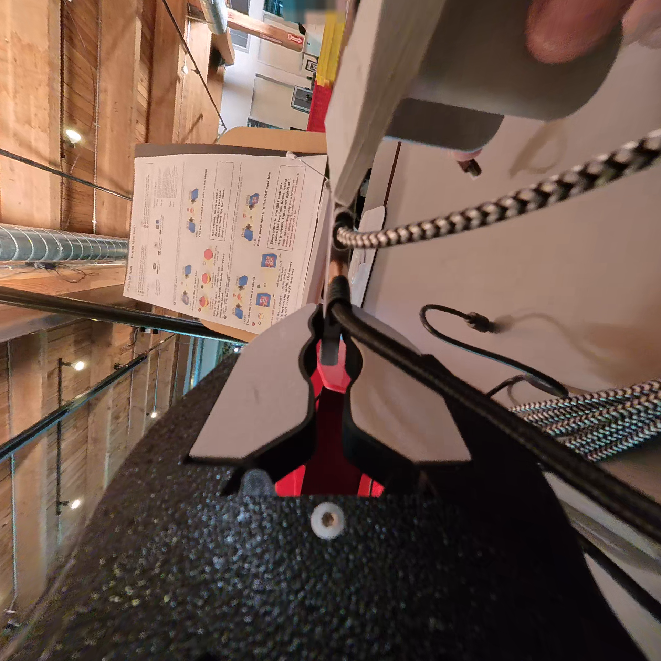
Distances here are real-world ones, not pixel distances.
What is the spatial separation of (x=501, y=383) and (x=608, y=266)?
0.255 feet

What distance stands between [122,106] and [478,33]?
506.6 centimetres

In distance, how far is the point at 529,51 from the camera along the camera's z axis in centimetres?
6.3

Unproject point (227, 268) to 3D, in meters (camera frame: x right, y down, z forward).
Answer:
(-0.179, -0.108, 0.481)

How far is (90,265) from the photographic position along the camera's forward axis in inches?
118.05

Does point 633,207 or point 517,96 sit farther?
point 633,207

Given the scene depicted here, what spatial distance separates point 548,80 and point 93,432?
6.081 meters

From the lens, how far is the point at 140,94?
163.36 inches

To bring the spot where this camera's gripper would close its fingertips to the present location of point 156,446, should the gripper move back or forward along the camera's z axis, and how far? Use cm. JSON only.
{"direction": "back", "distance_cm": 7.8}

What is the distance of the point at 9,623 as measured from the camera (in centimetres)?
341.5

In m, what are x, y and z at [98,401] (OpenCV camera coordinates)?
(-3.668, 1.130, 4.387)

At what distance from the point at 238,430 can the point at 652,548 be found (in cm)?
14.5

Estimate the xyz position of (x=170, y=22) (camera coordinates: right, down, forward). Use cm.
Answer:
(-242.5, -467.5, 421.5)

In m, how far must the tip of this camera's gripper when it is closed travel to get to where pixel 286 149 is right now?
0.396

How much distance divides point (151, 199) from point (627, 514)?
702mm

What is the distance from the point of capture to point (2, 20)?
2.207m

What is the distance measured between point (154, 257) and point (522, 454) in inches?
25.78

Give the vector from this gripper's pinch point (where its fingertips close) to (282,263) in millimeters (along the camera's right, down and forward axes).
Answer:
(-75, -95, 298)

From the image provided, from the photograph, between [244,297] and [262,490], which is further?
[244,297]

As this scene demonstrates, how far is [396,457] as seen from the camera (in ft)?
0.210

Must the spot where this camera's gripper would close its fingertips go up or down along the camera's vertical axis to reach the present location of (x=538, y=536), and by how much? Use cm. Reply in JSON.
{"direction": "down", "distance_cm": 4.8}

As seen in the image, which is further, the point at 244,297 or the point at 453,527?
the point at 244,297

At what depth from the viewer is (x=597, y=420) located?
0.342 feet

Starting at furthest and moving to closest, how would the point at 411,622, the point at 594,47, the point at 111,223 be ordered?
the point at 111,223
the point at 594,47
the point at 411,622

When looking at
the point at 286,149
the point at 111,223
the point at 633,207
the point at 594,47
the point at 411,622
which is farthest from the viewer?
the point at 111,223

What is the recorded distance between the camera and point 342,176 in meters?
0.079

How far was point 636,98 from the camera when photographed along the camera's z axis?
0.408 ft
